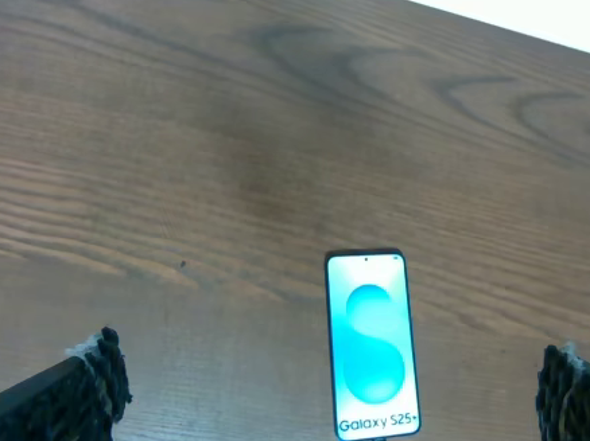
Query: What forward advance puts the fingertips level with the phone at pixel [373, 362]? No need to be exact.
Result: 22 centimeters.
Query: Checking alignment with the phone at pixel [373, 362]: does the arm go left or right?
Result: Right.
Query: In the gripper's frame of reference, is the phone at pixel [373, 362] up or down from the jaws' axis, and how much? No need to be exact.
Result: Down 21 centimeters.
